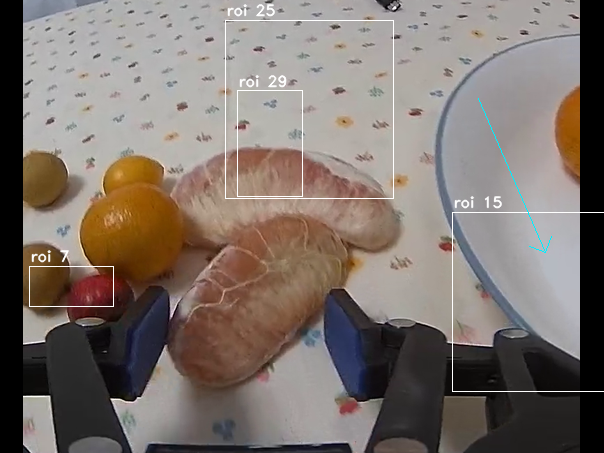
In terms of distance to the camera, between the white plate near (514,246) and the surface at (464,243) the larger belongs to the white plate near (514,246).
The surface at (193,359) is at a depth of 14.8 cm.
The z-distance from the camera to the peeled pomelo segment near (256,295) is 15.7 cm.
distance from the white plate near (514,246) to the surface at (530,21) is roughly 21.9 cm
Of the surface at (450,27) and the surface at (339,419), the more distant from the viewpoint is the surface at (450,27).
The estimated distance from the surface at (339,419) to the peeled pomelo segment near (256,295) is 4.6 cm.
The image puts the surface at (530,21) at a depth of 31.4 cm.
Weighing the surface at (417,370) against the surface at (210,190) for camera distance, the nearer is the surface at (417,370).
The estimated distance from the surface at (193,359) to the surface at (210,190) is 7.7 cm.
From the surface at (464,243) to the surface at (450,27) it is 22.4 cm.
